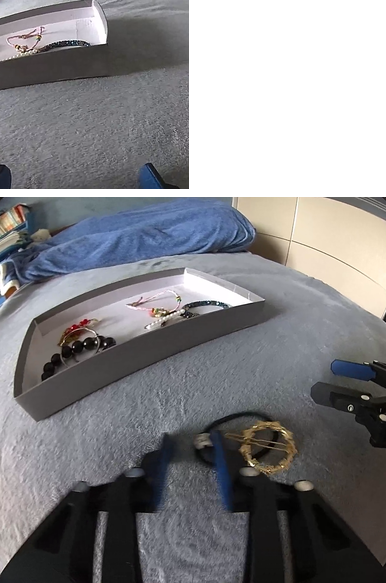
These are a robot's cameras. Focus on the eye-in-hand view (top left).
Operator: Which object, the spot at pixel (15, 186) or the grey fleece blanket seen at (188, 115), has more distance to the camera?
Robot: the grey fleece blanket seen at (188, 115)
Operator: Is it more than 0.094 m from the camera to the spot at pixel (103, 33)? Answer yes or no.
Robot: yes
